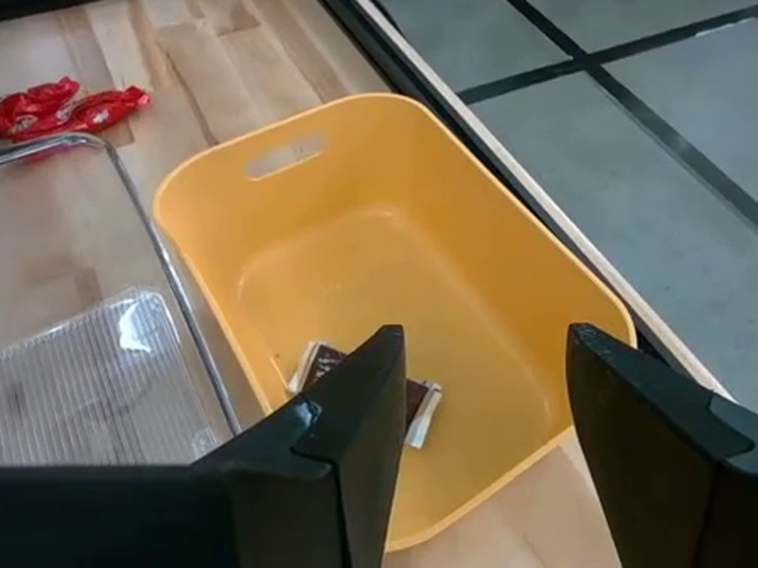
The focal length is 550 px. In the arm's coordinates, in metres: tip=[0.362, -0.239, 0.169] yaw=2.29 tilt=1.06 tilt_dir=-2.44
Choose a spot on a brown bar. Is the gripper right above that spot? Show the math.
Brown bar: pixel (417, 401)
Where the gripper would land: (469, 505)
Error right in the image ≈ -0.020 m
Error up in the image ≈ 0.062 m
Image right, in the arm's axes = (cos(yaw), sin(yaw)) = (cos(2.29), sin(2.29)) = (-0.659, 0.752)
Image up, in the arm's axes = (-sin(yaw), cos(yaw)) = (-0.752, -0.659)
Move = error right · image right + error up · image up = -0.020 · (-0.659, 0.752) + 0.062 · (-0.752, -0.659) = (-0.033, -0.056) m
New position = tip + move = (0.362, -0.239) + (-0.033, -0.056) = (0.329, -0.295) m
Length of the move = √((-0.033)² + (-0.056)²) = 0.065 m
Lined up (within 0.02 m)? 0.065 ≥ 0.02, so no
